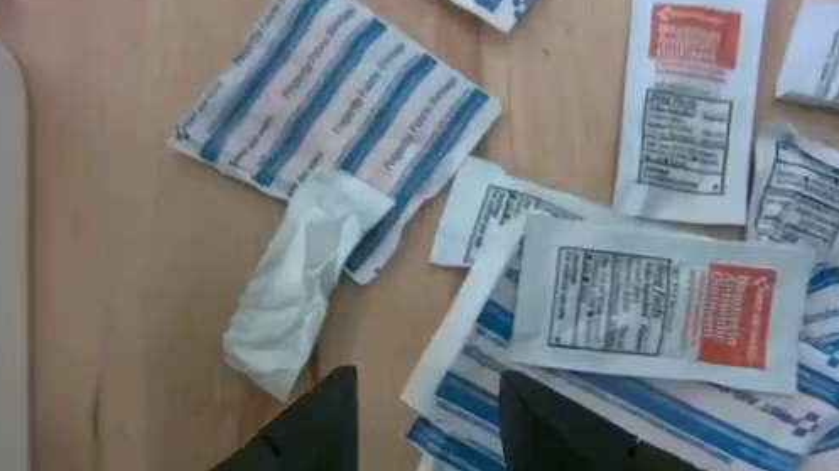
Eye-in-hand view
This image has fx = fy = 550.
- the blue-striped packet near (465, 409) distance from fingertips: 2.1 cm
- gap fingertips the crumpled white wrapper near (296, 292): 4.5 cm
